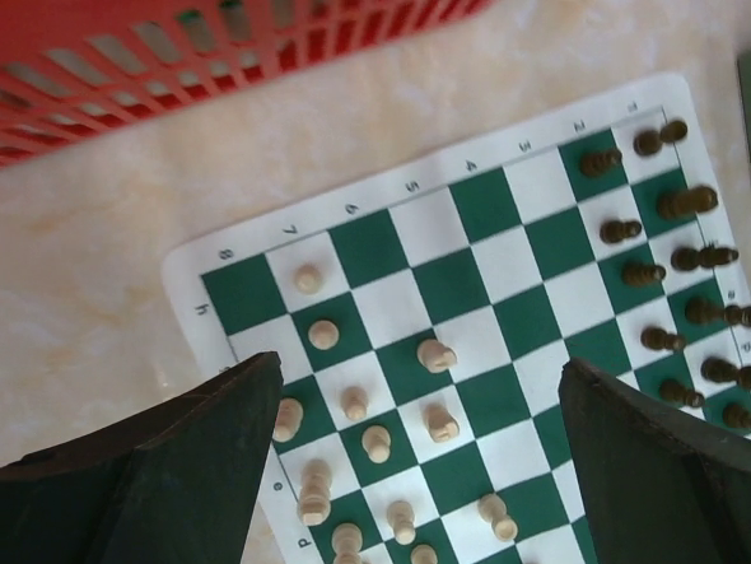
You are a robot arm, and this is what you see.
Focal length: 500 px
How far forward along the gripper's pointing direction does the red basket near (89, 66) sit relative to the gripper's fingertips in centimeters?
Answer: 10.2
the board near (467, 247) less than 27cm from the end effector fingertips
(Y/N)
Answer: Y
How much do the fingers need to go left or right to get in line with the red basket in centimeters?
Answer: 12.2 left
